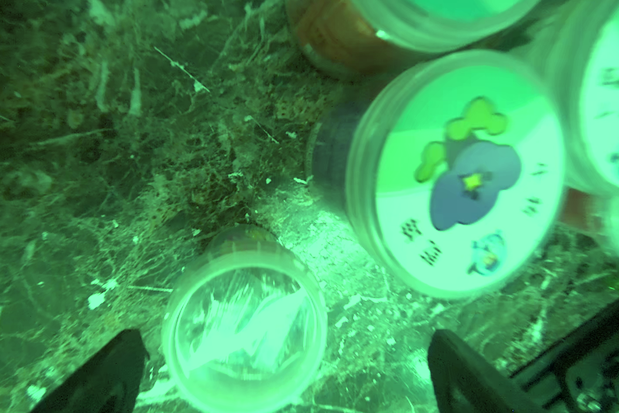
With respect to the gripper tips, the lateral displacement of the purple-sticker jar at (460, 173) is 6.1 cm right.
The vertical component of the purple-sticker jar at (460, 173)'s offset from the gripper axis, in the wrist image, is 4.4 cm up.
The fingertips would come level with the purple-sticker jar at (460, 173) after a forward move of 3.0 cm.
